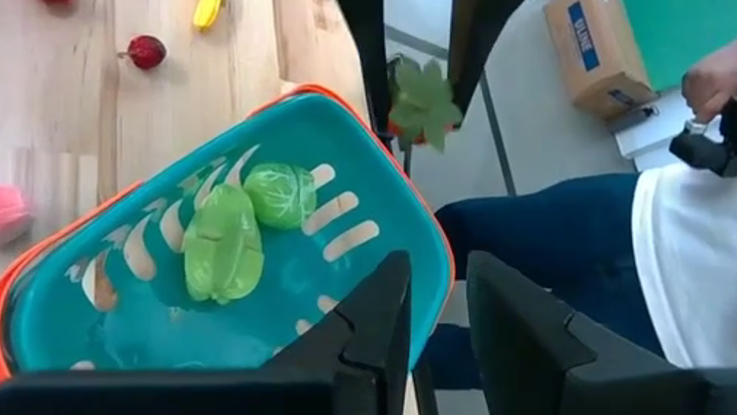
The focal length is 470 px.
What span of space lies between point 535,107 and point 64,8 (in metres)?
2.58

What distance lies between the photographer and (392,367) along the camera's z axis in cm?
6.6

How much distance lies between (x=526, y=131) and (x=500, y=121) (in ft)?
0.73

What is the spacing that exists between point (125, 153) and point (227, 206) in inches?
3.09

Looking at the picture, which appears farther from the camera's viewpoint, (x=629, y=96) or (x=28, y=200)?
(x=629, y=96)

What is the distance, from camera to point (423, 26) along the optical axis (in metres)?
2.15

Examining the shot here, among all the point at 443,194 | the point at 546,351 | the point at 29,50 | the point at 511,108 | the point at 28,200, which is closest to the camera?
the point at 546,351

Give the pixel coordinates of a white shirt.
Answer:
(728, 270)

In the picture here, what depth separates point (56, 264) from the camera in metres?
0.19

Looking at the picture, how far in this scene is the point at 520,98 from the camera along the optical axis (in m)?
2.52

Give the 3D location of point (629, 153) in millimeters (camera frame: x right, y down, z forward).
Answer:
(1819, -374, 3133)

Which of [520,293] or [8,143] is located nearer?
[520,293]

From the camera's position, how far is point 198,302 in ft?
1.04

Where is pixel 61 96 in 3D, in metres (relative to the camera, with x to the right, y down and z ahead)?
(-0.188, -0.069, 0.302)

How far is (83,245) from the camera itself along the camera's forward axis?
0.647ft

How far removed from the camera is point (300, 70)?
0.43 m

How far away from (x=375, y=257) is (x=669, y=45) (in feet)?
10.95

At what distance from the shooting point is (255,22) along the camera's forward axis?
0.41 meters
